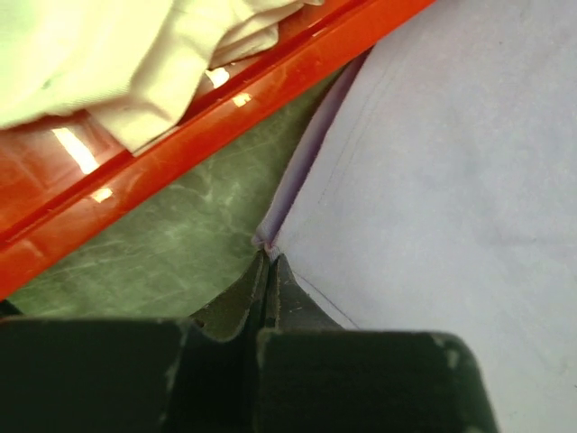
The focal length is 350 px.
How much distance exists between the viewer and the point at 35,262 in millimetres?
119

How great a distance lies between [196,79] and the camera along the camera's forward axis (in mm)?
155

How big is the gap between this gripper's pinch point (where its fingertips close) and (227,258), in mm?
75

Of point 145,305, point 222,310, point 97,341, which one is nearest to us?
point 97,341

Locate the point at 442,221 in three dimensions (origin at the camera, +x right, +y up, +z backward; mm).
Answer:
(113, -2, -257)

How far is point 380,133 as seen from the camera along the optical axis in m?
0.23

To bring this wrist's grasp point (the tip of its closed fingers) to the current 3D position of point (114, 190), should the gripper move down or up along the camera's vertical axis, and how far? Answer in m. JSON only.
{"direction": "up", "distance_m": 0.027}

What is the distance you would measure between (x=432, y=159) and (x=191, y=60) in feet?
0.56

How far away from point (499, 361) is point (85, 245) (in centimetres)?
34.0

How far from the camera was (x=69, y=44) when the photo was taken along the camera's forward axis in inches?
5.52

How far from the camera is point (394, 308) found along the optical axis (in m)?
0.26

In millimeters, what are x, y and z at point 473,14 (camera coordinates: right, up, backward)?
(122, 133, -227)

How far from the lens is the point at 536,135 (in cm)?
26.6

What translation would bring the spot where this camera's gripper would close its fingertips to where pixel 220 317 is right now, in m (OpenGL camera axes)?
(-0.009, -0.005, 0.069)

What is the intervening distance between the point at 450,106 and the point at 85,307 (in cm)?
26.2

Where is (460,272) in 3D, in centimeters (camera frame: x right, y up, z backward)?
(13.4, -4.2, -27.3)

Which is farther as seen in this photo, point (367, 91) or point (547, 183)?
point (547, 183)

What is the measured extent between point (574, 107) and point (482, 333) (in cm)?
19.3

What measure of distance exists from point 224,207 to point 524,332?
28.9cm

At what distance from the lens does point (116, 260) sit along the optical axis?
7.81 inches

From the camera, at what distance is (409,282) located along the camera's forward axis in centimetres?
26.1

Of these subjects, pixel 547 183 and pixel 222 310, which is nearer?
pixel 222 310

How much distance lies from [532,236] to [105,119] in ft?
1.04

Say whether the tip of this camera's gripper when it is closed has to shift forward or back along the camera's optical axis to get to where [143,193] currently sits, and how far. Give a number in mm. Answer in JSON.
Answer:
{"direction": "back", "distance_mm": 27}

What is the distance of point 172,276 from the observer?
0.21m

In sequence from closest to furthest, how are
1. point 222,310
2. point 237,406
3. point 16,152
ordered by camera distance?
point 237,406 < point 222,310 < point 16,152

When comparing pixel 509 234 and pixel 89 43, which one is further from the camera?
pixel 509 234
